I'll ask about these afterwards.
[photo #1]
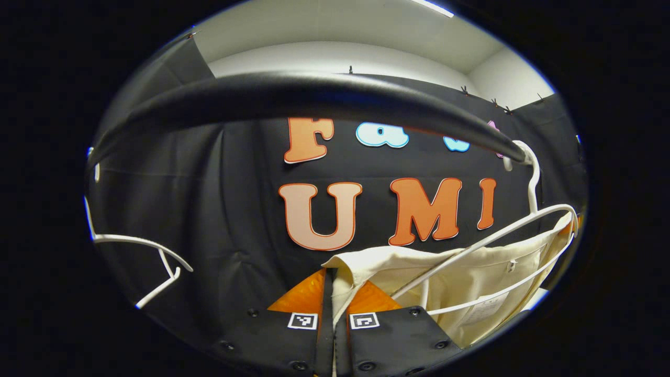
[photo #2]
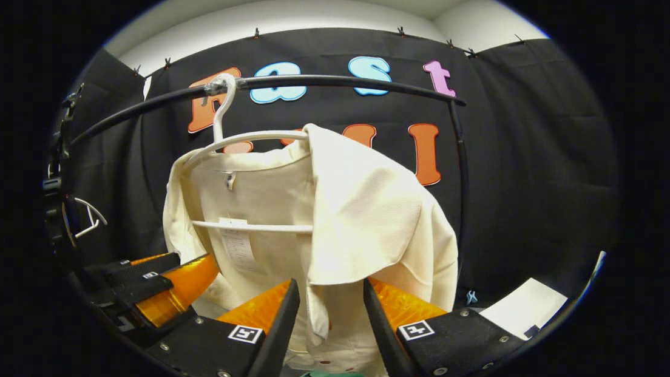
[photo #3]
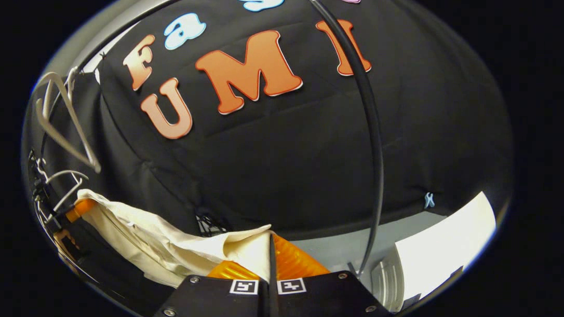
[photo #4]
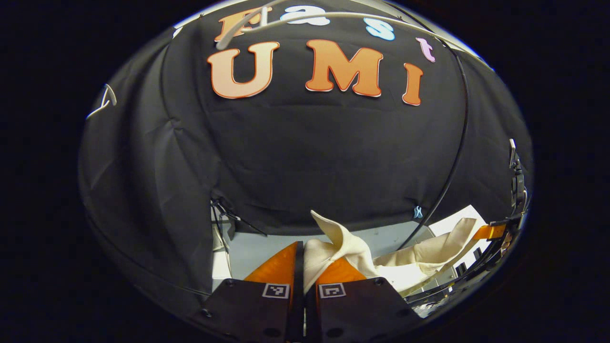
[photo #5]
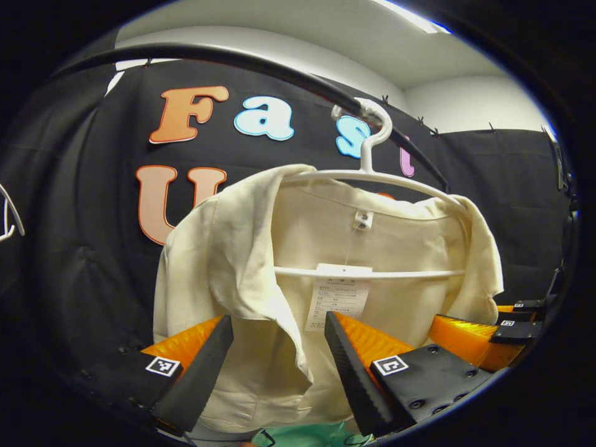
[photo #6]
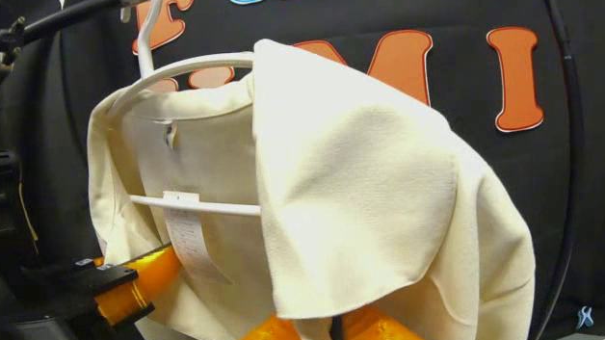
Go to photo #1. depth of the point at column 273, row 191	66.9 cm
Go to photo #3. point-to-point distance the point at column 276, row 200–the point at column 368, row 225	72.7 cm
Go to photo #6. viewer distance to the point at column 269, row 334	10.4 cm
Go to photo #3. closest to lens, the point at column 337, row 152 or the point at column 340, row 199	The point at column 337, row 152
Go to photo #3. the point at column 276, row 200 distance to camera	89.1 cm
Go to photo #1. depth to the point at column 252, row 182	66.4 cm
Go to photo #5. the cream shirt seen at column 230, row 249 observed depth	14.8 cm
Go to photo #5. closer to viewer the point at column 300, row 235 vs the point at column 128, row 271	The point at column 300, row 235
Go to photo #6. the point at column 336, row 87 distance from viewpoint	10.6 cm
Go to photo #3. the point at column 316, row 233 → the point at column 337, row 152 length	69.4 cm
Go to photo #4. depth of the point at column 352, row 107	63.7 cm
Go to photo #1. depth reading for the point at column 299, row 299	8.4 cm
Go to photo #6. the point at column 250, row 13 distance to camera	70.3 cm
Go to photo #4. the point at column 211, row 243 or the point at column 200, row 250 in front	The point at column 200, row 250
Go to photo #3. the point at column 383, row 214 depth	93.9 cm
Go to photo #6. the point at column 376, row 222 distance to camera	10.0 cm
